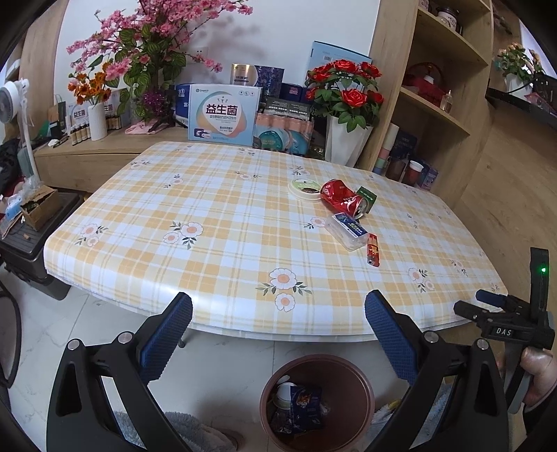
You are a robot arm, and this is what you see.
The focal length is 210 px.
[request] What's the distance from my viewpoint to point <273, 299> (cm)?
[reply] 27.3 cm
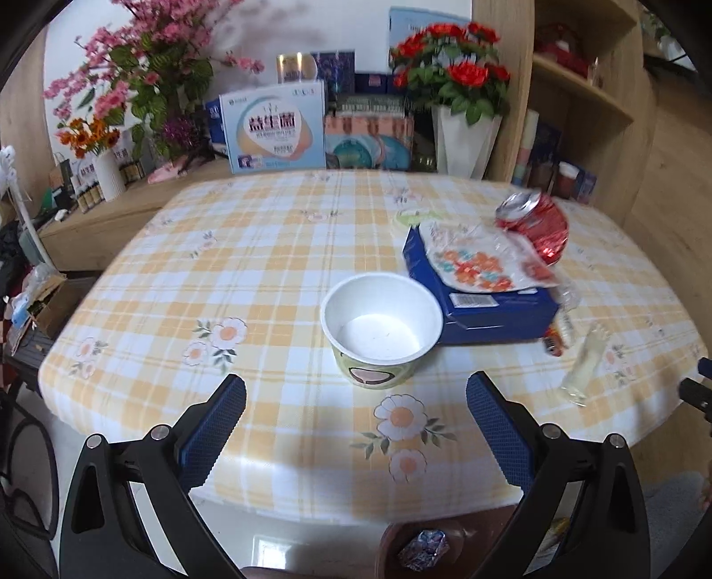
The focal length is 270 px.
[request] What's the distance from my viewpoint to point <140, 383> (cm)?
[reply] 19.3 cm
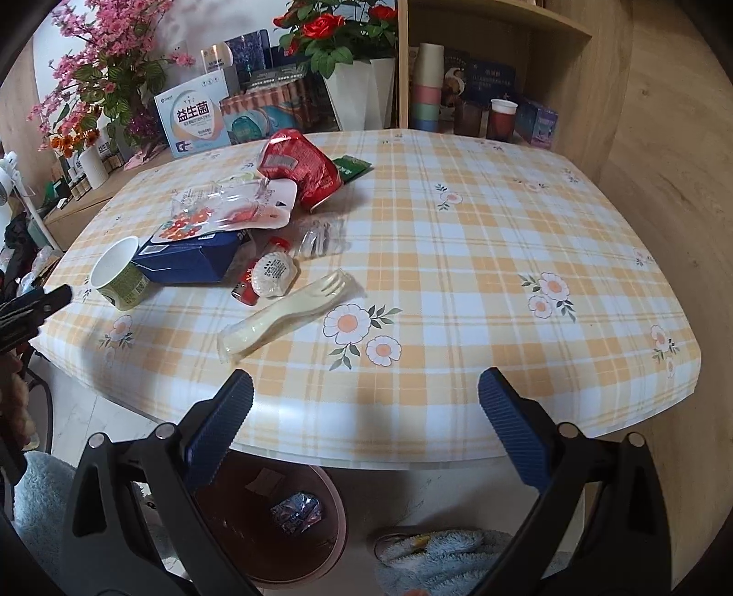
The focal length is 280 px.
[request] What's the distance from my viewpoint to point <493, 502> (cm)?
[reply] 47.7 cm
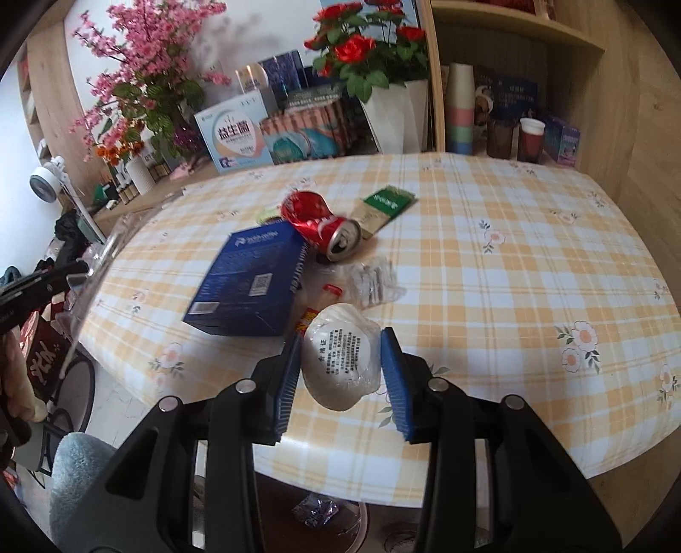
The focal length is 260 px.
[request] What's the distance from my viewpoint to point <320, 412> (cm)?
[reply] 20.3 cm
